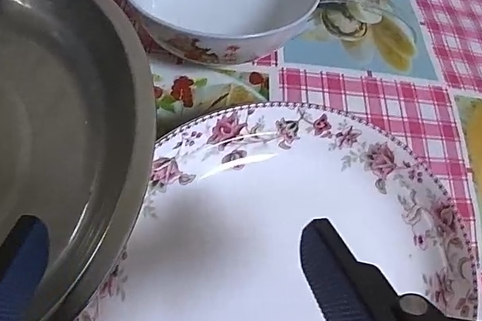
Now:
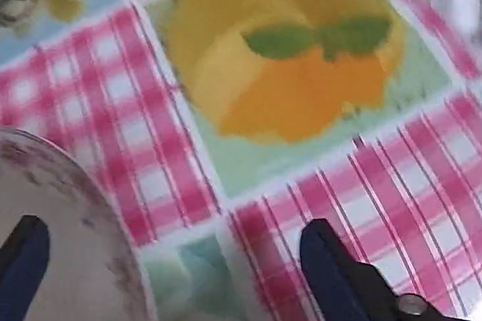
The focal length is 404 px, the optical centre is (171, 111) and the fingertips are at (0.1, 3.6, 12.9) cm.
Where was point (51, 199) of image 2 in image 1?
[393, 208]
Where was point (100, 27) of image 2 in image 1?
[423, 91]
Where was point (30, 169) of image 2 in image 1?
[385, 177]
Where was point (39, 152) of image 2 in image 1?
[411, 171]
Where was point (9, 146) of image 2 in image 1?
[382, 151]
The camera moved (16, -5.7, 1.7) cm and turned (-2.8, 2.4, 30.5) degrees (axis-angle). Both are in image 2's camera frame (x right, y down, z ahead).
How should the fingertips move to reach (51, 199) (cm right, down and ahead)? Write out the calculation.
In image 1: (393, 208)
Lens distortion: too large to triangulate
Estimated depth ≈ 16.3 cm
Right of the camera ≈ -5.1 cm
Down from the camera ≈ 3.7 cm
From the fingertips = (right, down, depth) - fingertips = (-5.1, 3.7, 16.3) - (0.1, 3.6, 12.9) = (-5.2, 0.1, 3.4) cm
Between the fingers? no
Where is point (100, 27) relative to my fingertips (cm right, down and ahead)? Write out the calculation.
In image 1: (423, 91)
Lens distortion: too large to triangulate
Estimated depth ≈ 21.2 cm
Right of the camera = (x - centre x) * depth / focal length = (100 - 171) * 21.2 / 404 = -3.7 cm
Down from the camera = (y - centre y) * depth / focal length = (27 - 111) * 21.2 / 404 = -4.4 cm
From the fingertips = (right, down, depth) - fingertips = (-3.7, -4.4, 21.2) - (0.1, 3.6, 12.9) = (-3.8, -8.0, 8.3) cm
Between the fingers? no
